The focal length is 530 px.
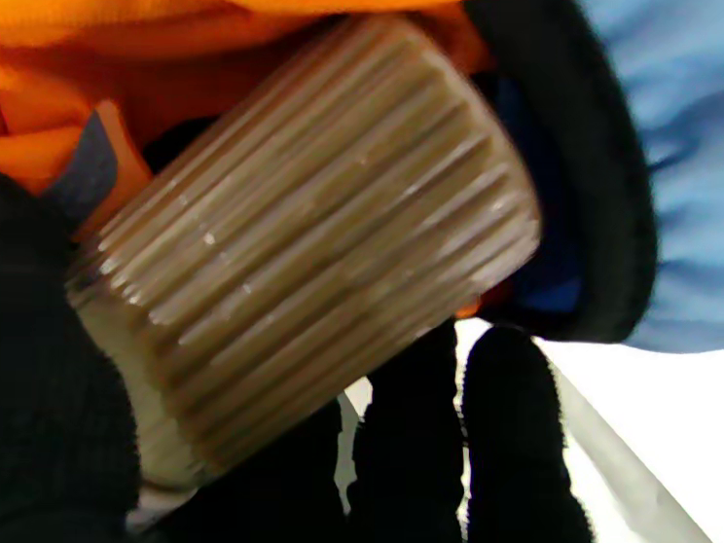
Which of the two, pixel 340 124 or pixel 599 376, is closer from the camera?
pixel 340 124

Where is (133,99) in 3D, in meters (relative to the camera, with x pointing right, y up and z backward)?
(-0.046, 0.035, -0.104)

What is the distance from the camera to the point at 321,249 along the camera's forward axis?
87mm

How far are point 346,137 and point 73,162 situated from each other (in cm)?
5.5

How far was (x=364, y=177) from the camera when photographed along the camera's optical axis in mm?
85

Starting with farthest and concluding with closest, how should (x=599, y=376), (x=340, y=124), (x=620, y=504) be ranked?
(x=620, y=504) > (x=599, y=376) > (x=340, y=124)

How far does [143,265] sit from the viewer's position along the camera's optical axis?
0.286 ft

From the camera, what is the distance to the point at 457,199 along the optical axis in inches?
3.42

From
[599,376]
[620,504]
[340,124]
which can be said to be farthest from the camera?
[620,504]

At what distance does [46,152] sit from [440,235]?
78 millimetres

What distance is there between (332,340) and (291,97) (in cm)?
4.1

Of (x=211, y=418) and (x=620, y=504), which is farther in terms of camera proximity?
(x=620, y=504)

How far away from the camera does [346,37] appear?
0.088m

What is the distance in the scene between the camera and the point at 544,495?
11.4 cm

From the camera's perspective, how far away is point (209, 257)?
0.283 feet

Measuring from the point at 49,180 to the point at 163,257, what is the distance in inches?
1.41

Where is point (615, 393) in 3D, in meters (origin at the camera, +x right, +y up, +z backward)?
(0.163, -0.081, -0.376)

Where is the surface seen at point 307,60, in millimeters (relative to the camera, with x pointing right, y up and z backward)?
(-9, 34, -89)

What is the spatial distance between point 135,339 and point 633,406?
35.4 cm

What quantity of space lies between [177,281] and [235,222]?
0.014 m

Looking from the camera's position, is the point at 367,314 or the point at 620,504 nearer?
the point at 367,314

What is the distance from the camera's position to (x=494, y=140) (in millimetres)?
86

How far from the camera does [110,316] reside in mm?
88
